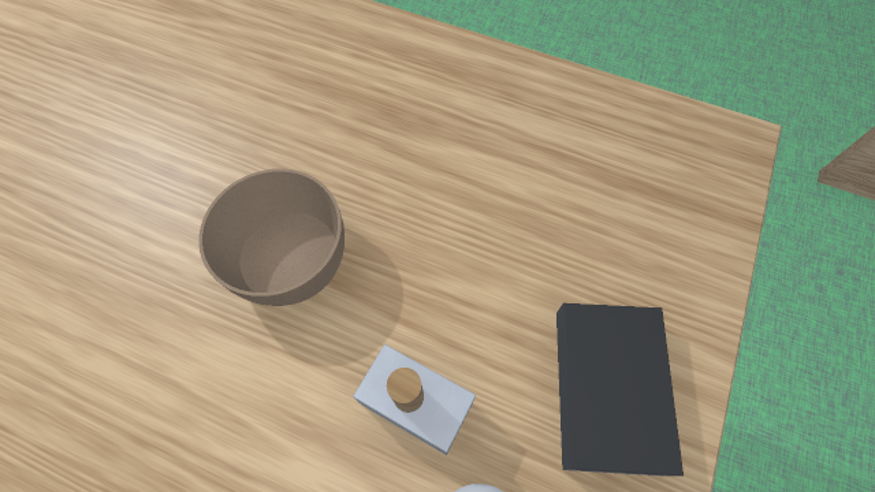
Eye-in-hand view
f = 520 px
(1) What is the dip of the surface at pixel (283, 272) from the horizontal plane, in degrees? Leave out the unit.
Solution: 0
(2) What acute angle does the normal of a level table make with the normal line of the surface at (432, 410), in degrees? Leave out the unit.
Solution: 0
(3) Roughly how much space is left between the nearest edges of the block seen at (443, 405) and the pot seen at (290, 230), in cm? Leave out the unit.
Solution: 6.7
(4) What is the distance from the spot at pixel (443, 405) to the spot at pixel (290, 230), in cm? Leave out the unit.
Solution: 19.6
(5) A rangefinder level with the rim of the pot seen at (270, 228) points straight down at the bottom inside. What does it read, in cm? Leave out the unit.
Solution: 4.9
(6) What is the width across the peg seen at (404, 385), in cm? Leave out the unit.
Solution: 2.0
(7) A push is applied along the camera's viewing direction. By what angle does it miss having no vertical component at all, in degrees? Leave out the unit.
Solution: 66
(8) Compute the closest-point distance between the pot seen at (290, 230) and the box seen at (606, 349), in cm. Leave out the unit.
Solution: 16.8
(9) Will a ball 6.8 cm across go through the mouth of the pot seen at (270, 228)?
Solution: yep
